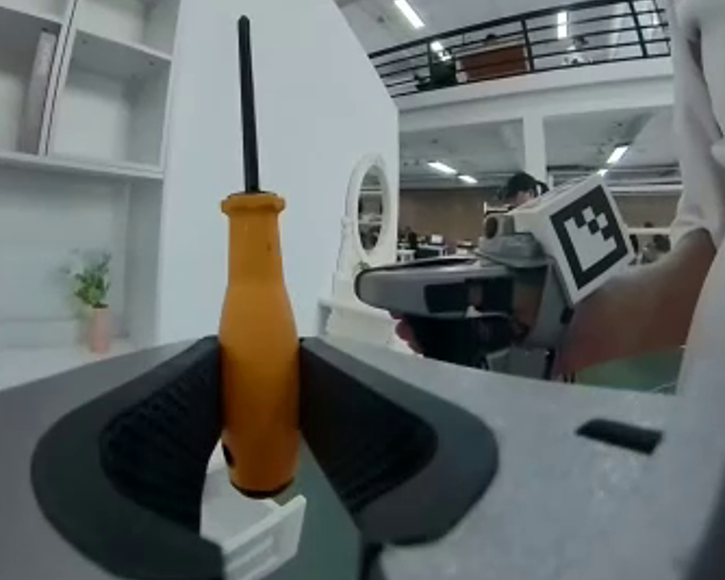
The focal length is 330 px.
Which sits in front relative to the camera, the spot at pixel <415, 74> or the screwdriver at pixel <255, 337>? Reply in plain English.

Between the spot at pixel <415, 74> and the screwdriver at pixel <255, 337>, the lens is nearest to the screwdriver at pixel <255, 337>.

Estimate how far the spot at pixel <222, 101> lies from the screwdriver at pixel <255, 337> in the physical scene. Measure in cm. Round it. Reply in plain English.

distance from the screwdriver at pixel <255, 337> to the spot at pixel <222, 101> is roughly 117 centimeters

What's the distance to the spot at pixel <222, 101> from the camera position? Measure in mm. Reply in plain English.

The camera is separated from the spot at pixel <222, 101> by 947 millimeters.

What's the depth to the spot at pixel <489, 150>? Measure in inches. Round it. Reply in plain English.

The spot at pixel <489, 150> has a depth from the camera of 231 inches.

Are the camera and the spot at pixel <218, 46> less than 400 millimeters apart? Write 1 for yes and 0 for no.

0

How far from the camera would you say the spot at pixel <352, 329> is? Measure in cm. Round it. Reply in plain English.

The spot at pixel <352, 329> lies at roughly 174 centimeters from the camera.

